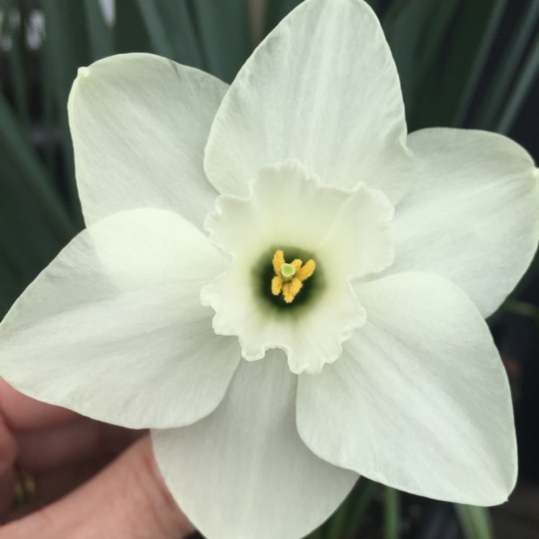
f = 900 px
| the white petal at [416, 396] width across | 0.03 m |
| the white petal at [416, 396] to the yellow stamen at [289, 276] straight line | 0.03 m |
| measured depth of the gold ring | 0.22 m |
